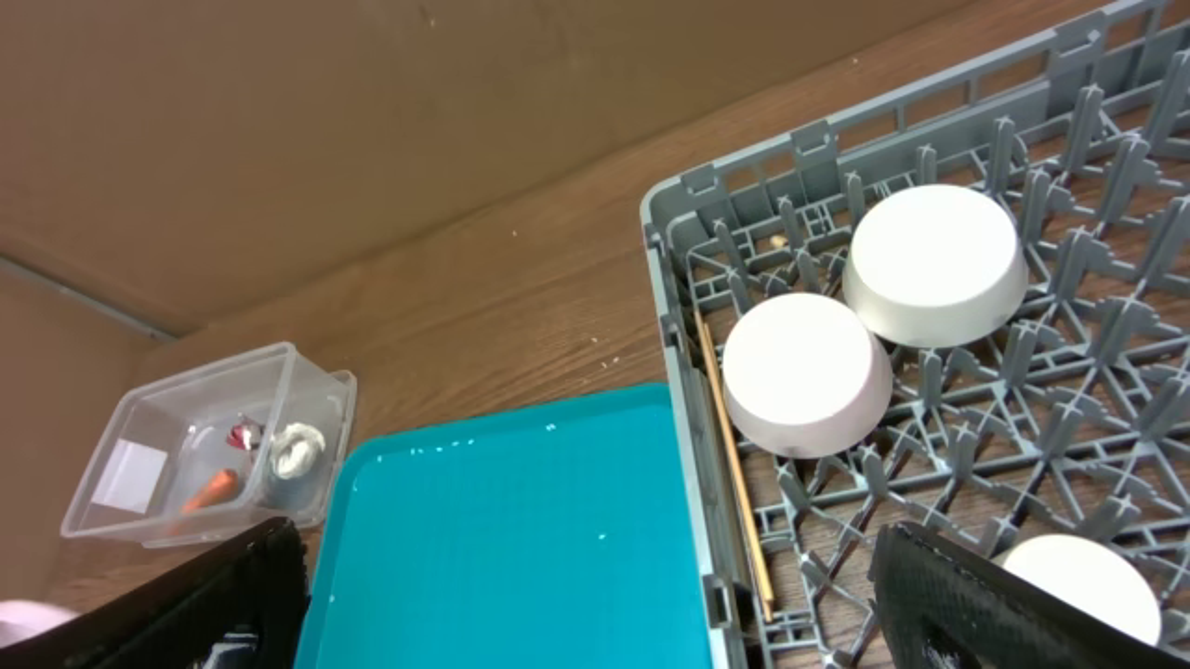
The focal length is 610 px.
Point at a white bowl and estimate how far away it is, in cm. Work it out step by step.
Location: (936, 277)
Edges: (935, 184), (935, 346)
Span in pixels = 346 − 184 = 162 px
Real span ≈ 11.1 cm
Depth = focal length × real span / span in pixels = 610 × 11.1 / 162 = 41.8 cm
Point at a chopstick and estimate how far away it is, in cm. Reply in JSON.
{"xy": [700, 324], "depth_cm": 53.4}
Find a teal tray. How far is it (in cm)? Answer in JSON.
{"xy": [506, 560], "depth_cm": 53.2}
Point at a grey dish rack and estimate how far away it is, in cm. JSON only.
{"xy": [1027, 445], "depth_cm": 38.7}
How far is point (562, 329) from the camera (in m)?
0.635
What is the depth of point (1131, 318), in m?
0.349
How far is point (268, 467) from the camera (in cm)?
59.6
